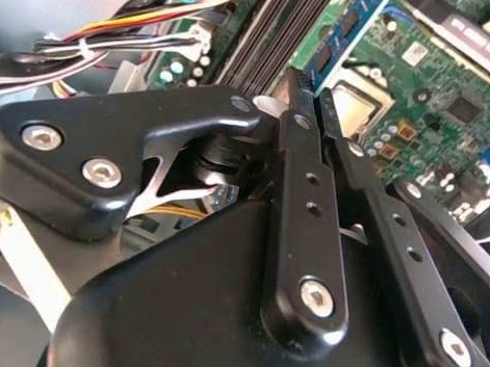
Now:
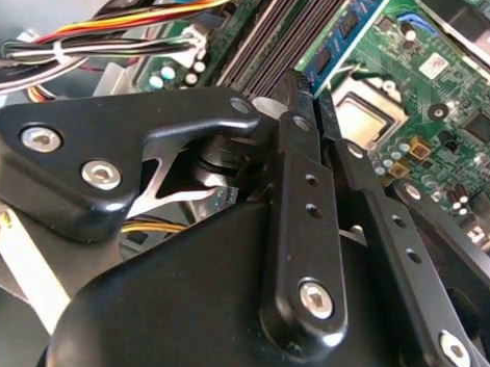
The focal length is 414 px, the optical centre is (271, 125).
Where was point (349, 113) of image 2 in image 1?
[341, 99]
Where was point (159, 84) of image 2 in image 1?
[169, 78]
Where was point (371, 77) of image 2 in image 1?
[359, 65]
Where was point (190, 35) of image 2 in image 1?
[196, 32]
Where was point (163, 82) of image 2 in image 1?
[173, 76]
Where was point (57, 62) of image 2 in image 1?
[82, 57]
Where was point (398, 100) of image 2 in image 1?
[385, 86]
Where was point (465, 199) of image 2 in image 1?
[451, 176]
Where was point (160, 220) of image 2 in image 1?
[177, 206]
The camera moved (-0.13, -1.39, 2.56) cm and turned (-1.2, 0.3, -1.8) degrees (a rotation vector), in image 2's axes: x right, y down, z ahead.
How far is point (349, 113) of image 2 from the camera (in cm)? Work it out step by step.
Same point in image 1: (341, 99)
Lens distortion: small
Without the rotation = (341, 99) rotated by (1.2, -0.3, 1.8) degrees = (340, 92)
Shift in y = 92 - 113 = -21 px
Pixels from centre = 92 - 125 = -33 px
Depth = (focal length × move down - pixels from centre × move ahead) / shift = (414 × (-1.39) - (-33) × 2.56) / (-21) = (-575.46 - (-84.48)) / (-21) = -490.98 / (-21) = 23.4 cm
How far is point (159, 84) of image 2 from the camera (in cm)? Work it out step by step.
Same point in image 1: (169, 78)
Lens distortion: small
Without the rotation = (169, 78) rotated by (1.2, -0.3, 1.8) degrees = (168, 66)
Shift in y = 66 - 84 = -18 px
Pixels from centre = 66 - 125 = -59 px
Depth = (focal length × move down - pixels from centre × move ahead) / shift = (414 × (-1.39) - (-59) × 2.56) / (-18) = (-575.46 - (-151.04)) / (-18) = -424.42 / (-18) = 23.6 cm
